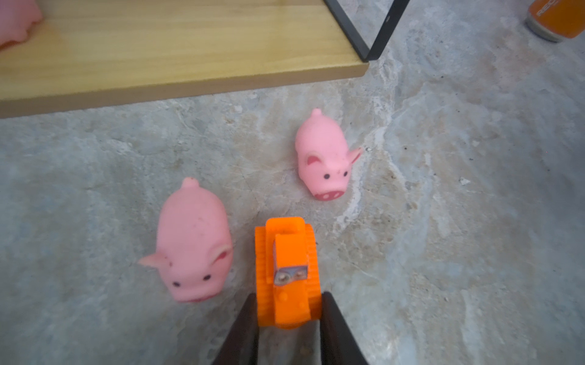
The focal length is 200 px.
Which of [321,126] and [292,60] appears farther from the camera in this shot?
[292,60]

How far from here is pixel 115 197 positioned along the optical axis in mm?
110

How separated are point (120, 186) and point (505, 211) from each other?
0.825 feet

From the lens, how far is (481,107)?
0.622 feet

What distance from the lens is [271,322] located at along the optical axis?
8.3 cm

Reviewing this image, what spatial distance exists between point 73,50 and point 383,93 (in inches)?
8.82

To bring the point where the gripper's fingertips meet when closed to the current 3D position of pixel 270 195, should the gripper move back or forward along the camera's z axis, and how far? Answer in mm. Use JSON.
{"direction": "forward", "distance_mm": 29}

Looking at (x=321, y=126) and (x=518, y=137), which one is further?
(x=518, y=137)

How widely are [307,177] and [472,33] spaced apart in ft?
0.968

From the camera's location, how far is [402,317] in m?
0.108

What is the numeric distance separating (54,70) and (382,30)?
21.2 centimetres

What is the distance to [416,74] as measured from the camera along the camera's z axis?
0.194 m

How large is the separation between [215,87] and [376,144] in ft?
0.402

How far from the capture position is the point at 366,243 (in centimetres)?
12.1

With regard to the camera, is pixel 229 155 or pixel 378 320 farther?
pixel 229 155

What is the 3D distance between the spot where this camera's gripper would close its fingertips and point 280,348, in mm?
19

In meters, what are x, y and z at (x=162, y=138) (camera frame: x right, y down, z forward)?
(-0.078, -0.028, 0.128)

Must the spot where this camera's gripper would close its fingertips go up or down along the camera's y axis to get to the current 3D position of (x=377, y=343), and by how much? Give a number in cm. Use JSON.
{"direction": "down", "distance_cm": 2.2}

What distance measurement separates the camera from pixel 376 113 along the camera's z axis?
165 millimetres

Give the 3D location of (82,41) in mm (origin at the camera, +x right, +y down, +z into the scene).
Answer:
(-135, -89, 134)

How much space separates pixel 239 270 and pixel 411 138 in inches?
6.07

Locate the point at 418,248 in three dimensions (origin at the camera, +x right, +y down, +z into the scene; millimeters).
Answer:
(80, 35, 125)

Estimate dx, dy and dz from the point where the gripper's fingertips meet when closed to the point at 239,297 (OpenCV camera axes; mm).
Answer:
(-23, 0, 6)

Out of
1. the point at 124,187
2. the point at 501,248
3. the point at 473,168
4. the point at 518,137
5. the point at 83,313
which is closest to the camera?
the point at 83,313

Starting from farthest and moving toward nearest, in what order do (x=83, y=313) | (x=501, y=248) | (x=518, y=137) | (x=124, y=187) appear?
1. (x=518, y=137)
2. (x=501, y=248)
3. (x=124, y=187)
4. (x=83, y=313)

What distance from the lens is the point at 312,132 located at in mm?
116

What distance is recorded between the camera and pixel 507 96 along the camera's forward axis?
20.3cm
